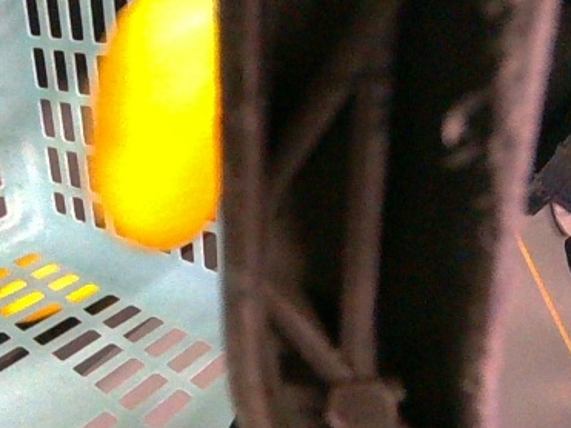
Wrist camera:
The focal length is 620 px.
point-to-point distance the point at (14, 394)–the point at (6, 43) (centimetres): 17.3
depth to the point at (6, 43) (centimetres): 30.7
depth to the point at (150, 419) (centimetres): 23.4
farther object (the point at (17, 216) | the point at (106, 424)): point at (17, 216)
